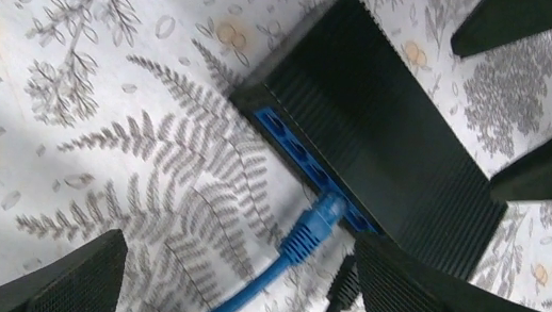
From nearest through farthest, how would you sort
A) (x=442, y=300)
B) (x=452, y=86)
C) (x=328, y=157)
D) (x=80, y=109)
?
(x=442, y=300) < (x=80, y=109) < (x=328, y=157) < (x=452, y=86)

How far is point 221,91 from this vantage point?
0.193 metres

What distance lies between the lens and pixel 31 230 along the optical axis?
0.150 m

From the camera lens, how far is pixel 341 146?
7.44 inches

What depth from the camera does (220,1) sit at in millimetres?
196

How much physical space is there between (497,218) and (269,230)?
120 mm

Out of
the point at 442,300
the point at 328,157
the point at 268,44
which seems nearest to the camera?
the point at 442,300

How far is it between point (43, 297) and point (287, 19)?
0.164 meters

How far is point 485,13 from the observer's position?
8.00 inches

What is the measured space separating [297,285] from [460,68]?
0.161m

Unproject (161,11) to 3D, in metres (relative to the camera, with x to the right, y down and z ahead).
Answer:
(-0.046, -0.058, 0.182)

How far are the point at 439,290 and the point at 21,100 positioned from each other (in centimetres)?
14.2

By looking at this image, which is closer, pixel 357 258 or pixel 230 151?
pixel 357 258

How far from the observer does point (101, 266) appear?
119 mm

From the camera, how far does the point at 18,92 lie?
0.500 feet

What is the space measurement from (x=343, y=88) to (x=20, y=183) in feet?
0.418

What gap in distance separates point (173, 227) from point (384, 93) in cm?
10.7

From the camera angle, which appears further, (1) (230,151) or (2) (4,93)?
(1) (230,151)

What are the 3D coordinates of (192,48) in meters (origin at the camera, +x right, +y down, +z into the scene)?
(-0.034, -0.044, 0.187)

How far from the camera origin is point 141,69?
0.576 ft

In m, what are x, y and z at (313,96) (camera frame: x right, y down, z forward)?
(0.015, -0.023, 0.184)

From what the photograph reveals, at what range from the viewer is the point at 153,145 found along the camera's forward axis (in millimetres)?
176

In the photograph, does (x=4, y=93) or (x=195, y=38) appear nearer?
(x=4, y=93)
